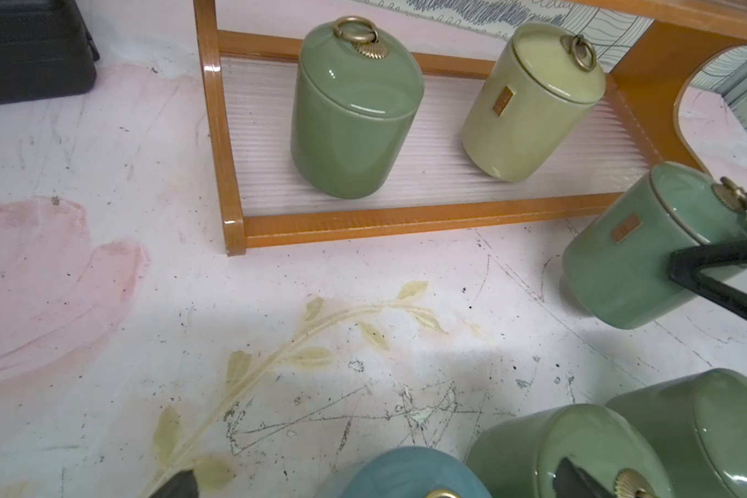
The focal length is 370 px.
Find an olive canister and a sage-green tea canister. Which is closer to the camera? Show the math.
Olive canister: pixel (545, 83), depth ≈ 25.4 cm
Sage-green tea canister: pixel (359, 78), depth ≈ 20.0 cm
Depths: 20.0 < 25.4
Closer: sage-green tea canister
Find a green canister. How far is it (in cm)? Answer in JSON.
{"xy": [519, 450], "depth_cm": 18.2}
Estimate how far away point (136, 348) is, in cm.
20.3
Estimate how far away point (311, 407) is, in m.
0.216
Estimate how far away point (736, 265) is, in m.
0.197
